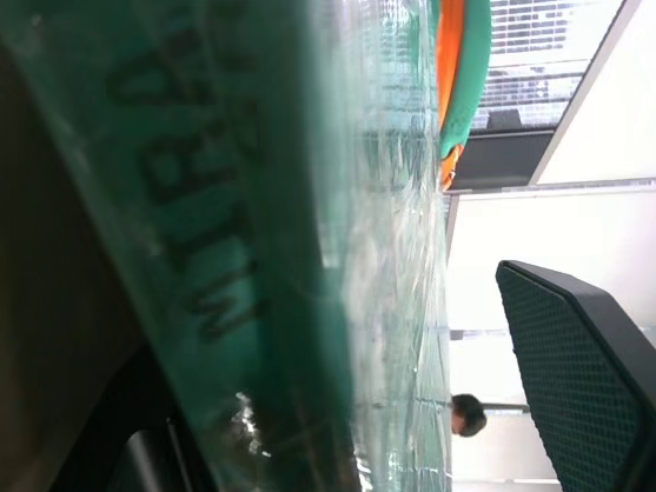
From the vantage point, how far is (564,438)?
0.254 feet

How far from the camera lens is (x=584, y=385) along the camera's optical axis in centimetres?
7.0

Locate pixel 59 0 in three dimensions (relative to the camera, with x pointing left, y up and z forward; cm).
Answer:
(3.0, 2.8, 5.1)

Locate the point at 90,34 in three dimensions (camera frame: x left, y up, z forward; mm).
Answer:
(28, 25, 53)

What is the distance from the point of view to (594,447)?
6.8 centimetres

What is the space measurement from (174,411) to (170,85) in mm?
45

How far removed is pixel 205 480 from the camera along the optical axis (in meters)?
0.07

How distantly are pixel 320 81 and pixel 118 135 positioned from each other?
26mm

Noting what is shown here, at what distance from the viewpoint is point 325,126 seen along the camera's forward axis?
61 mm

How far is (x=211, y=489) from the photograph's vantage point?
0.07m

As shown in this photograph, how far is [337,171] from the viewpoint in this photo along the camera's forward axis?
0.208 ft

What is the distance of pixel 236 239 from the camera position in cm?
5.8

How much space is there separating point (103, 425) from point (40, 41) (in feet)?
0.17

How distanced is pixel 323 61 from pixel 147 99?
23 millimetres

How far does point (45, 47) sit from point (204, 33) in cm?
1.9

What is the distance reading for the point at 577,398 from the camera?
0.237ft

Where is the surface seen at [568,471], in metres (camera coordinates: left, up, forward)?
(-0.040, -0.038, 0.077)

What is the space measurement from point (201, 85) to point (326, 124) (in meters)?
0.02
